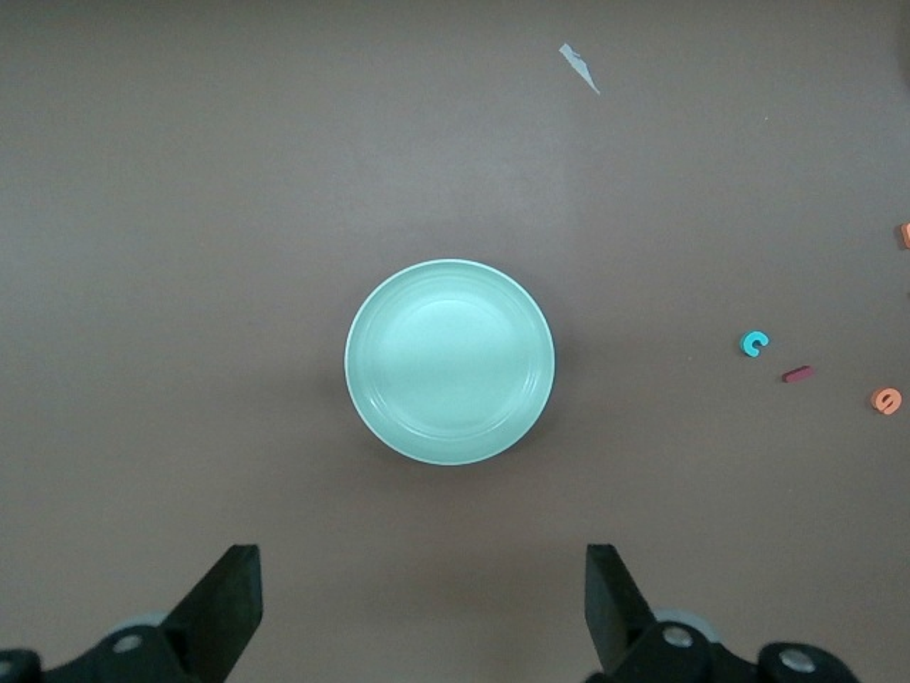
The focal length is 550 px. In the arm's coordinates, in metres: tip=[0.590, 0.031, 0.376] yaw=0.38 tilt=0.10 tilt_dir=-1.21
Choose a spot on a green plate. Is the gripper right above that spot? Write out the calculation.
Green plate: at (450, 359)
Where the gripper would land: (449, 339)
Offset right in the picture ≈ -0.001 m
Offset up in the picture ≈ -0.020 m
Picture right, in the arm's axes = (cos(yaw), sin(yaw)) = (cos(0.38), sin(0.38)) = (0.929, 0.371)
Picture up, in the arm's axes = (-sin(yaw), cos(yaw)) = (-0.371, 0.929)
Move = offset right · picture right + offset up · picture up = -0.001 · (0.929, 0.371) + (-0.020) · (-0.371, 0.929) = (0.006, -0.019) m
Target = tip + move = (0.590, 0.031) + (0.006, -0.019) = (0.596, 0.012) m
Length of the move = √(0.006² + (-0.019)²) = 0.01992 m
Lined up (within 0.02 m)? 0.01992 < 0.02, so yes
